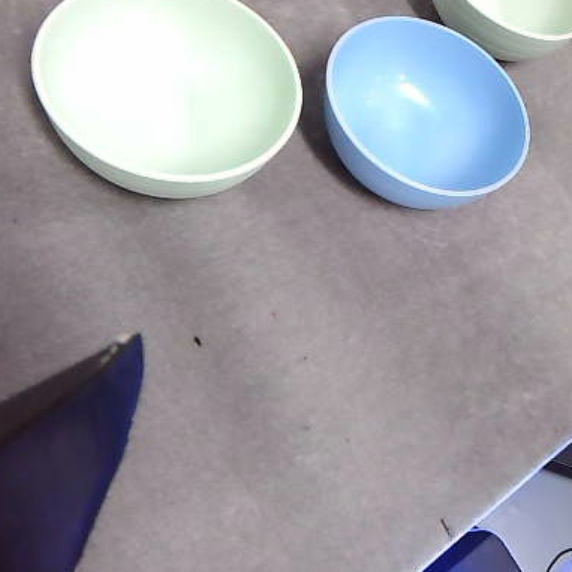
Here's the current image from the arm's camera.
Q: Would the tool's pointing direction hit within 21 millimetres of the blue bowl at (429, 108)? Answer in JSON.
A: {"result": false}
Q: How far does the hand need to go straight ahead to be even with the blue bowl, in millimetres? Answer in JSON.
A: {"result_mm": 364}
